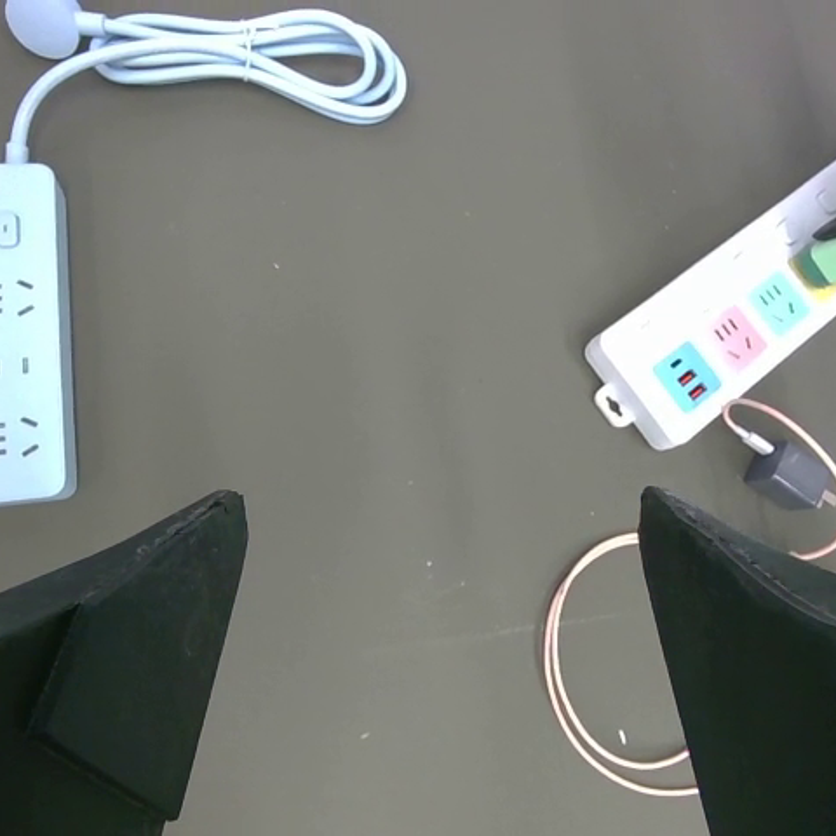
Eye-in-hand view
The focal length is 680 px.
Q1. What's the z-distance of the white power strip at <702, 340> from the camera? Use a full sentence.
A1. The estimated depth of the white power strip at <702, 340> from the camera is 40.0 cm.

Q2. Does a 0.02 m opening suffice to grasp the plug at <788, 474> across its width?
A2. no

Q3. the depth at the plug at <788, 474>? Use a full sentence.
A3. The camera sees the plug at <788, 474> at a depth of 39.6 cm.

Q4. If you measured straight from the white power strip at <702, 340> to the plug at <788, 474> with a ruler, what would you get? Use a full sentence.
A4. The plug at <788, 474> lies at a distance from the white power strip at <702, 340> of about 9.3 cm.

